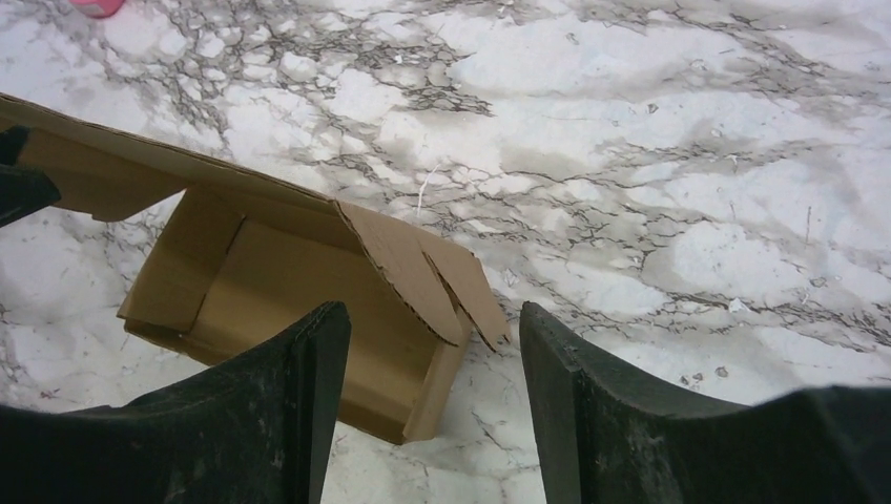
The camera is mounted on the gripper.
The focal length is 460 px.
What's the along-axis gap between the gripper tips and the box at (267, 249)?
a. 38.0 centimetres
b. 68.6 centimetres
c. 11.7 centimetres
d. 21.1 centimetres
c
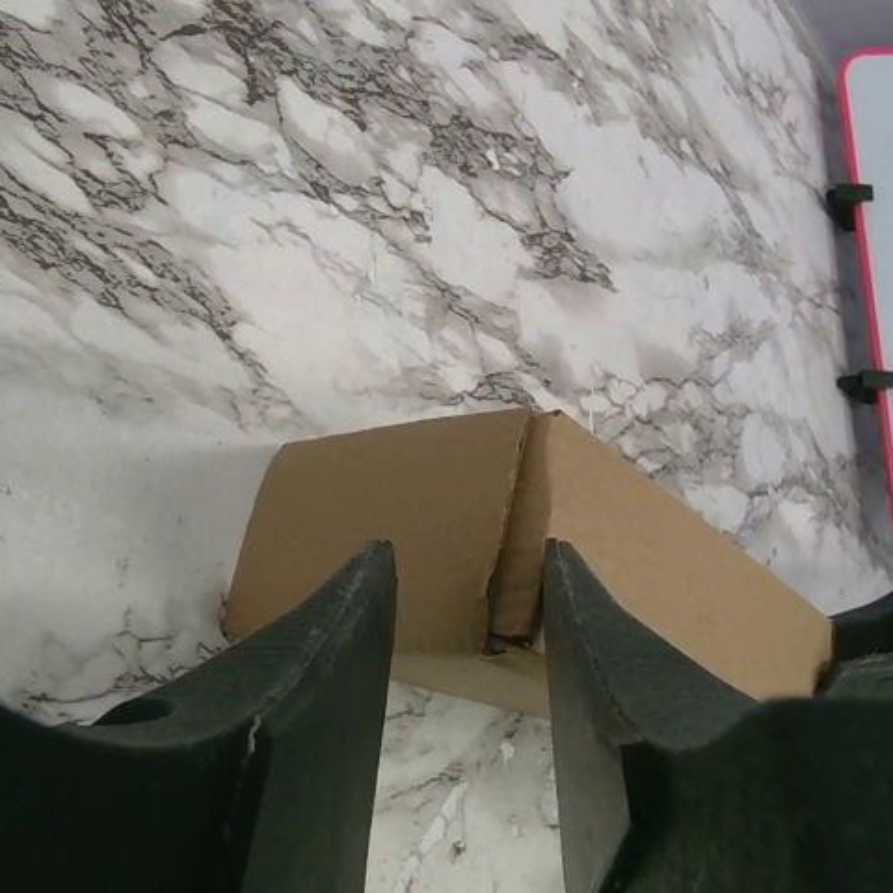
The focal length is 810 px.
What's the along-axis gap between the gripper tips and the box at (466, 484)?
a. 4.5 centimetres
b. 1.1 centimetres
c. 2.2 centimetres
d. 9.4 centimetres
c
